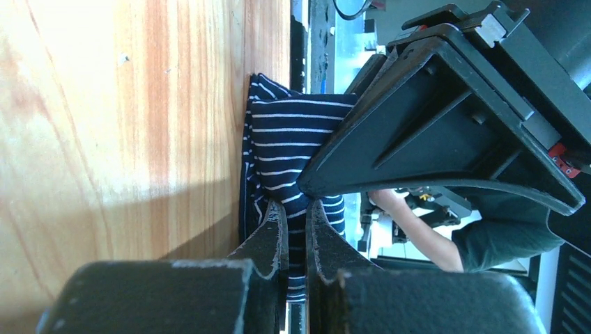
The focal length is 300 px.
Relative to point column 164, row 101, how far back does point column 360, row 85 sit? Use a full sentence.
The extra depth of point column 360, row 85 over point column 164, row 101 is 2.7 inches.

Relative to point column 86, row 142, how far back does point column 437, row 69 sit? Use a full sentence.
The extra depth of point column 437, row 69 over point column 86, row 142 is 1.7 inches.

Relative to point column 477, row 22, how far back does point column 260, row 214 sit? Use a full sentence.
The extra depth of point column 260, row 214 over point column 477, row 22 is 1.6 inches.

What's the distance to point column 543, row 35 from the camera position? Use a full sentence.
Looking through the camera, point column 543, row 35 is about 4.6 inches away.

